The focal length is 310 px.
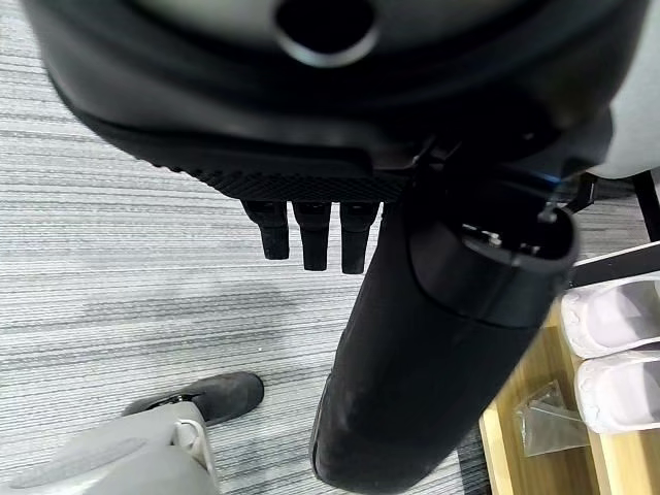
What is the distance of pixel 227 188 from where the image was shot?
0.082 meters

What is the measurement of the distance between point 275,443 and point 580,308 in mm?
455

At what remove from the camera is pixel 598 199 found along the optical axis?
85.5cm

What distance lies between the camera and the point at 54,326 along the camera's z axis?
1.385 ft

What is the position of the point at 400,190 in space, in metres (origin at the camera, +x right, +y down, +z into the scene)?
(0.013, -0.016, 0.074)

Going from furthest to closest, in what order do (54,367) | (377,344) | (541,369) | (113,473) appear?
(541,369) > (54,367) > (113,473) > (377,344)

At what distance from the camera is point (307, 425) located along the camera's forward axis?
19.88 inches

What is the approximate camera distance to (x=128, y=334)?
1.468 ft

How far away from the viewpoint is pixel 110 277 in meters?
0.453

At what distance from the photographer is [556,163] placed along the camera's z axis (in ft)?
0.189

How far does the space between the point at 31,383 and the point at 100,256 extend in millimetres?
182

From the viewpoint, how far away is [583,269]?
340mm

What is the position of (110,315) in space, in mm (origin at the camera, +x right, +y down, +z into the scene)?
(-334, 79, 445)

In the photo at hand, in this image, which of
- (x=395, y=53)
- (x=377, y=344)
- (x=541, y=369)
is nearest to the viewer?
(x=395, y=53)

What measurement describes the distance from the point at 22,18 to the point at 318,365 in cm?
73.0

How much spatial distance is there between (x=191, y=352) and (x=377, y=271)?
1.594 ft

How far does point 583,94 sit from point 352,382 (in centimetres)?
6.9

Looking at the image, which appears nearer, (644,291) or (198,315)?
(644,291)

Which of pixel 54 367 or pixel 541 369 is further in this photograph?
pixel 541 369

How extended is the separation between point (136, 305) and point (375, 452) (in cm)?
49.0

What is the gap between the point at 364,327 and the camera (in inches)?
2.75

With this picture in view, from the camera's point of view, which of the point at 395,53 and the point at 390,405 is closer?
the point at 395,53

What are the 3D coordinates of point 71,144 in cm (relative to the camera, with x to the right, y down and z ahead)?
(-41.1, -17.0, 46.7)
